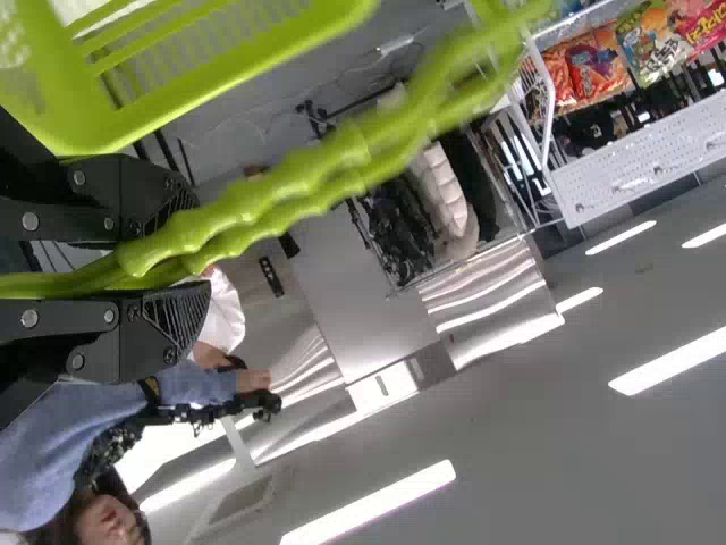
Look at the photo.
Measured from the camera, the point at [722, 278] is 3.80 m away.
Comparing the point at [275, 479] and the point at [177, 145], the smaller distance from the camera belongs to the point at [177, 145].
Looking through the camera, the point at [363, 388] is about 3.81 m away.
